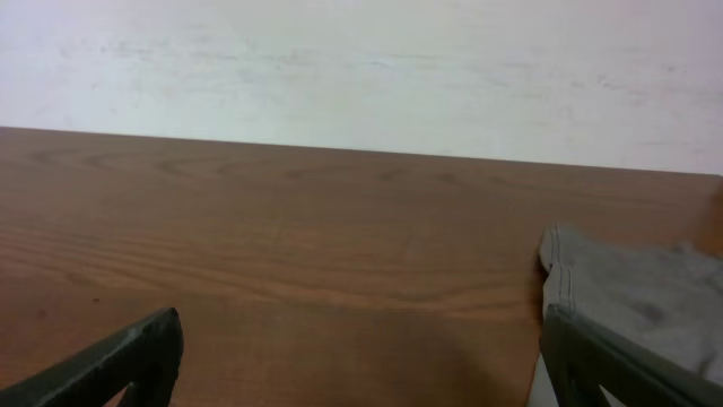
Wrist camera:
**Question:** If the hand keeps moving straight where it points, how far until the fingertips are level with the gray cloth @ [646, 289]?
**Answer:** Around 21.3cm

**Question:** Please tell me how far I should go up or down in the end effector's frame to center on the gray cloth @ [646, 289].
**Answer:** 15.1cm down

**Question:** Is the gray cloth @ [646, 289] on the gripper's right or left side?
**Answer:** Right

